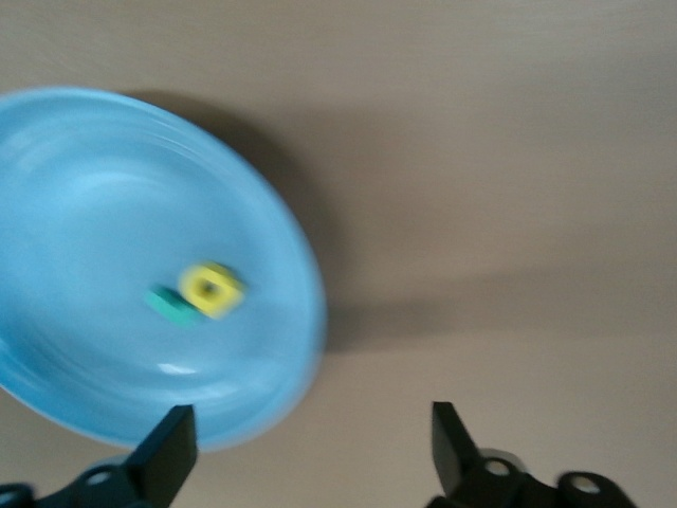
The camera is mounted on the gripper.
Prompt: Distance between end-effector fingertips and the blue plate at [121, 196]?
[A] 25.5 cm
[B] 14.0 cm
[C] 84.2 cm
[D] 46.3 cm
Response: [B] 14.0 cm

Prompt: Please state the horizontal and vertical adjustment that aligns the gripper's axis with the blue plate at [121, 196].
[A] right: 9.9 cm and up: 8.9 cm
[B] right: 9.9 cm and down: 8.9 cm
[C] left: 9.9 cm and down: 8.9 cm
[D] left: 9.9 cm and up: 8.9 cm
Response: [D] left: 9.9 cm and up: 8.9 cm

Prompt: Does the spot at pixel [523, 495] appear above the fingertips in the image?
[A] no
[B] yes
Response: [A] no

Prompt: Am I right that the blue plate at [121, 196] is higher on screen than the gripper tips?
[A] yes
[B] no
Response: [A] yes

